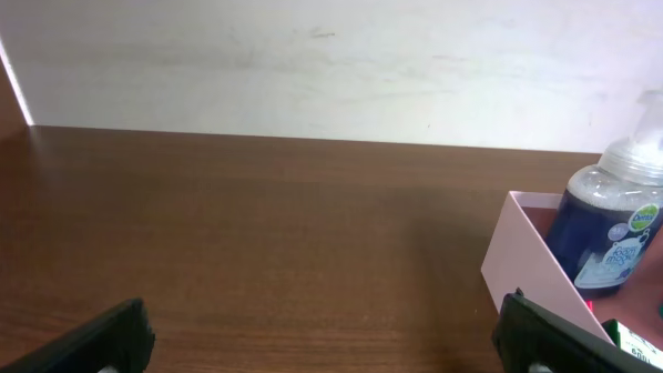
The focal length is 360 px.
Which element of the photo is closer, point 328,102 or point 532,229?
point 532,229

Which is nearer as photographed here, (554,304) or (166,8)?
(554,304)

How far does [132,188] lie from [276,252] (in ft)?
0.778

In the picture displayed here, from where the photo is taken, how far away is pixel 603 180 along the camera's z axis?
0.261 m

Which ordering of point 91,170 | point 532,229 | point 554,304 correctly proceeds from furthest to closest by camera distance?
point 91,170 → point 532,229 → point 554,304

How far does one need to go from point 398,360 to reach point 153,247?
26.4cm

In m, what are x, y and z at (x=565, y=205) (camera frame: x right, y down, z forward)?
(0.183, 0.015, 0.281)

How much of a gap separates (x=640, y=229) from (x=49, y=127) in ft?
2.753

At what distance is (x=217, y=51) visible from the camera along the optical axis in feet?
1.876

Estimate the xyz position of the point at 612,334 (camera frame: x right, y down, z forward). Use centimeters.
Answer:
(19.0, 10.0, 24.2)

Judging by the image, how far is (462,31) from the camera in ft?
1.773

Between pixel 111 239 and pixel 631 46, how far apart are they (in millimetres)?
747

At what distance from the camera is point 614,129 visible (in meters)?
0.600

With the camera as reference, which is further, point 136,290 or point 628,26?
point 628,26

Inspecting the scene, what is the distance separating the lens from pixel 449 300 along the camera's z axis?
0.324 m

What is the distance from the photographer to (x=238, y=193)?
1.537ft

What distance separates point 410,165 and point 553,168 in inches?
9.14

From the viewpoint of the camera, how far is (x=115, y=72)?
0.596 meters

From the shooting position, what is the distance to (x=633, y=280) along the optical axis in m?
0.352

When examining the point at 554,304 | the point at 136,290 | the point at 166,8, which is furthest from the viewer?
the point at 166,8

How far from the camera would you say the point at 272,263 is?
0.355 meters

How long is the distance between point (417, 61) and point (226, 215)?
0.373 metres

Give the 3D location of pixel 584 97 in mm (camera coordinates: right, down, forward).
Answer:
(406, -143, 577)
